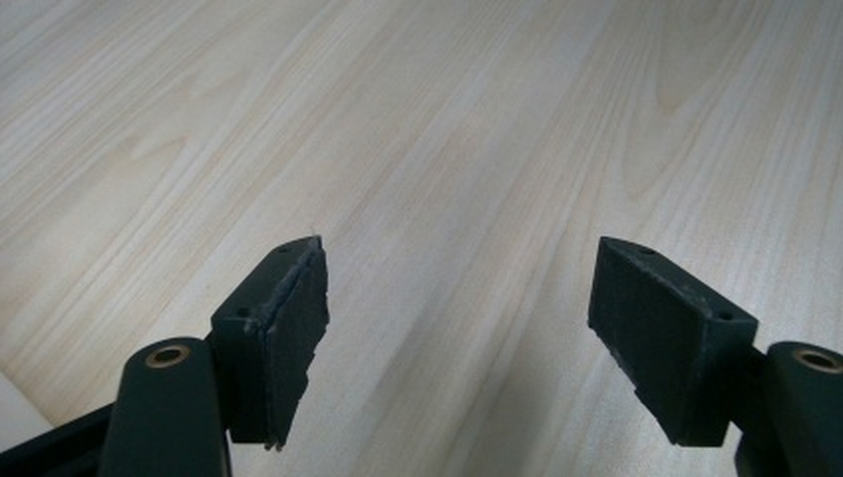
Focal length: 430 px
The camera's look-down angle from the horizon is 64 deg.
